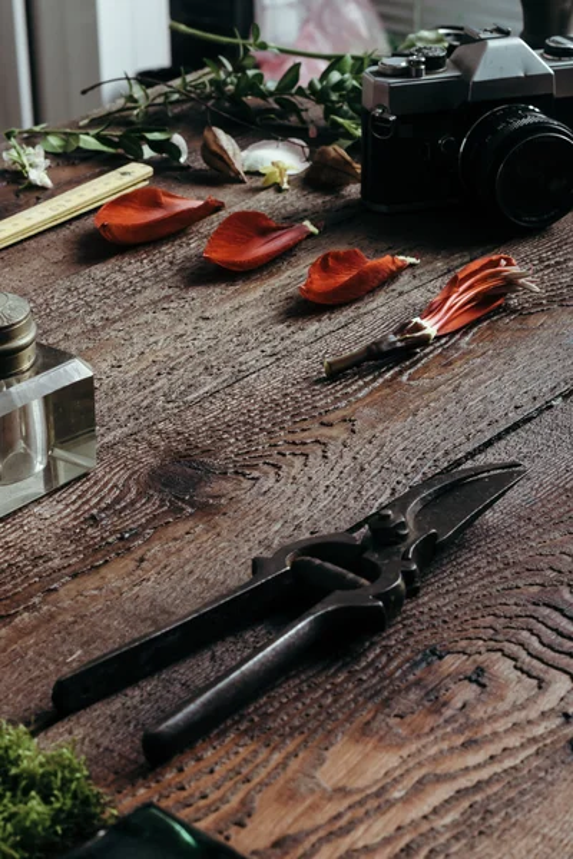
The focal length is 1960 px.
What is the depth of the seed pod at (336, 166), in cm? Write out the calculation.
Edges: (305, 173), (361, 173)
Actual size ≈ 3.0 cm
Size in pixels = 361 − 305 = 56 px
Distance = focal length × actual size / size in pixels = 1960 × 3.0 / 56 = 105.0 cm
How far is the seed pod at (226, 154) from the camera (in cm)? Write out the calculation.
Edges: (200, 152), (246, 179)
Actual size ≈ 2.9 cm
Size in pixels = √((246 − 200)² + (179 − 152)²) = 53 px
Distance = focal length × actual size / size in pixels = 1960 × 2.9 / 53 = 107.2 cm
